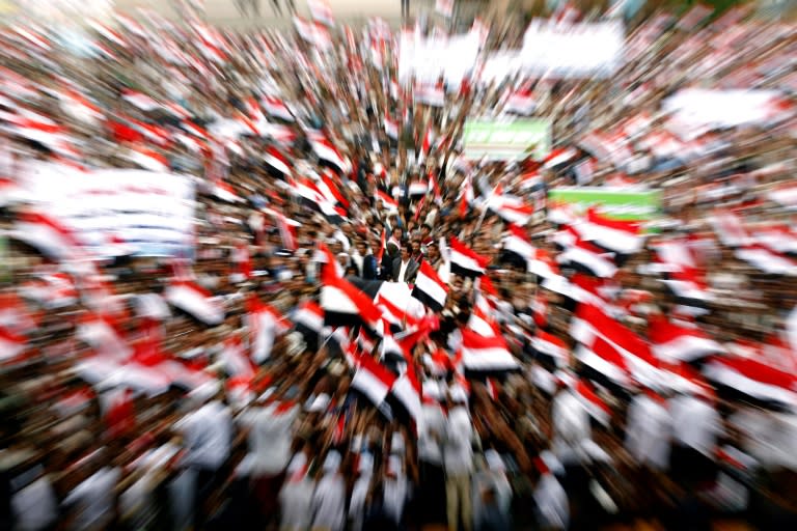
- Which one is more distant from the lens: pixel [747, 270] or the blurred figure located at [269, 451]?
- pixel [747, 270]
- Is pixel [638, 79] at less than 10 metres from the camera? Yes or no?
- yes
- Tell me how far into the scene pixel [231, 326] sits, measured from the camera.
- 529.0 centimetres
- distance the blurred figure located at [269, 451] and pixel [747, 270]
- 647.3 centimetres
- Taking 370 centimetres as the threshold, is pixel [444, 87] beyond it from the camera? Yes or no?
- yes
